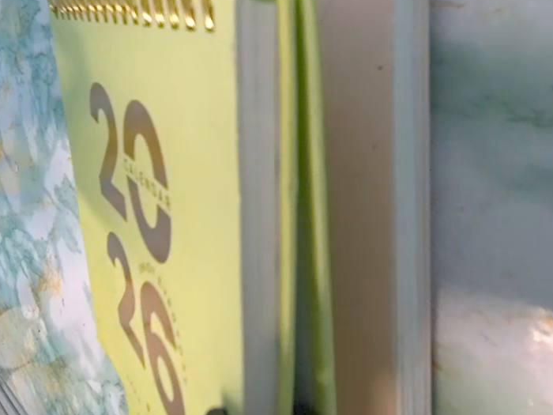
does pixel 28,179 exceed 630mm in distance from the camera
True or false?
False
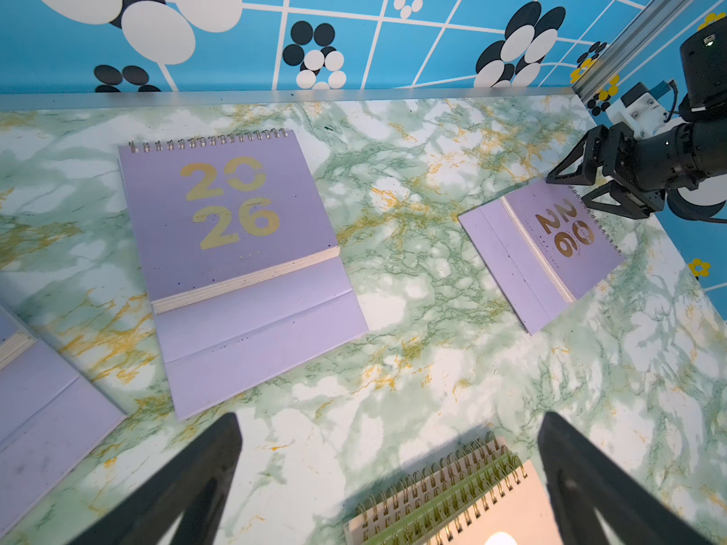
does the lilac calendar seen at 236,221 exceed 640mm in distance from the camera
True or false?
False
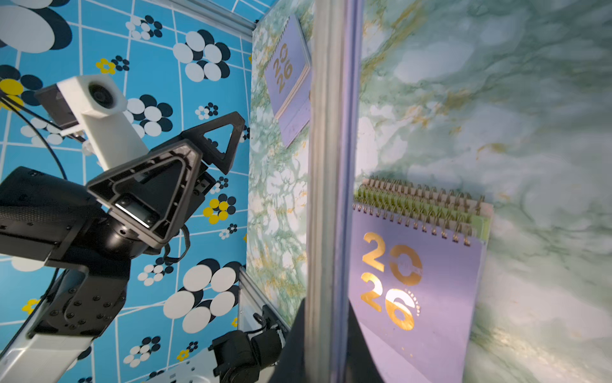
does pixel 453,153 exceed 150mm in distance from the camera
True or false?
True
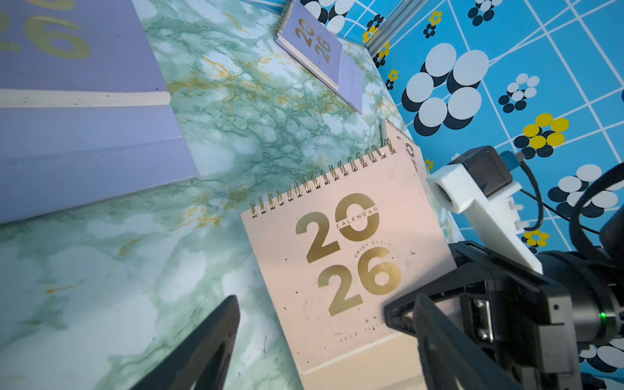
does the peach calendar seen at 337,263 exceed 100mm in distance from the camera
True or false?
True
